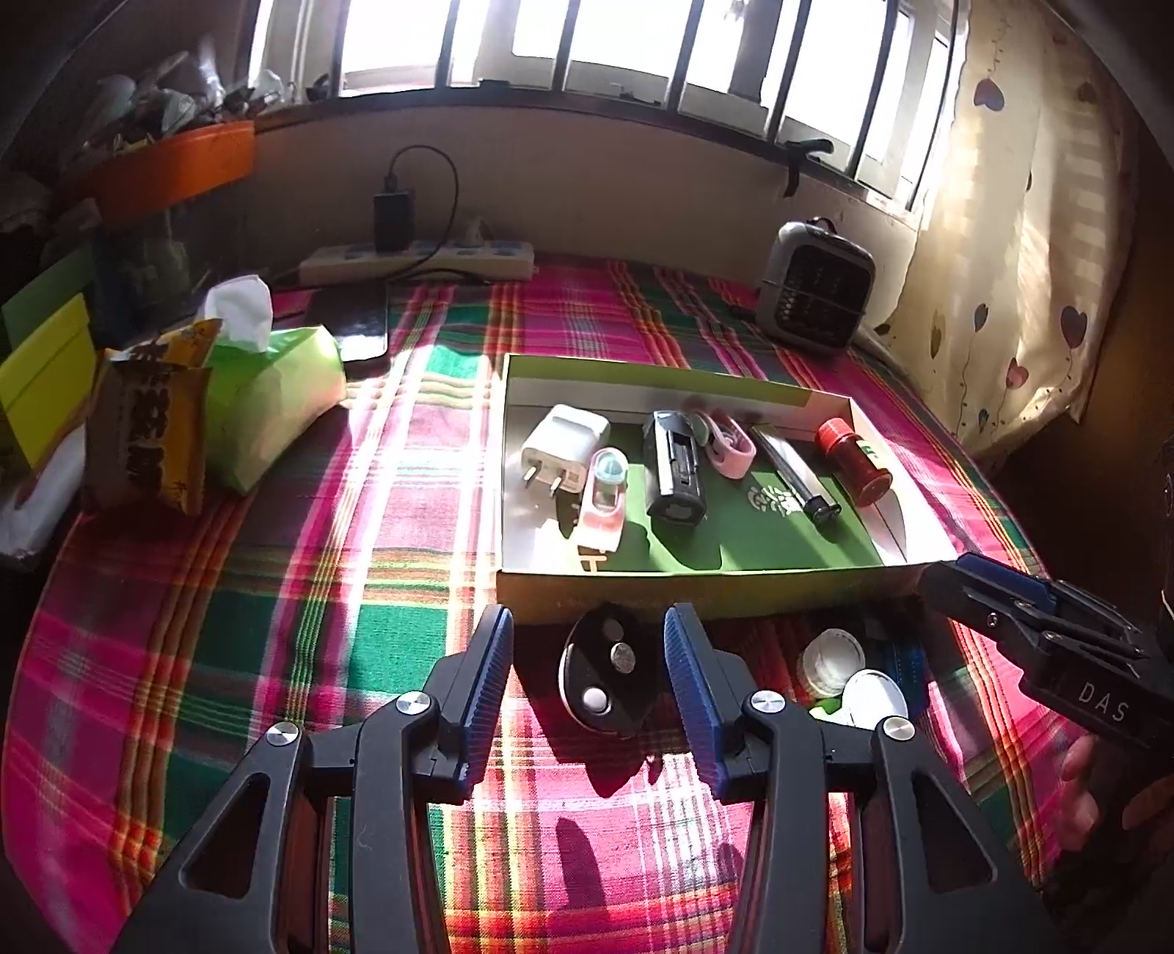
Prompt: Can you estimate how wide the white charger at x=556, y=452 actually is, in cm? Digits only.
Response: 3.2

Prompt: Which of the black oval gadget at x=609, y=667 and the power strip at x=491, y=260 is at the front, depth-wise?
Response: black oval gadget

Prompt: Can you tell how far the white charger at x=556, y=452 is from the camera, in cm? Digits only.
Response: 20.7

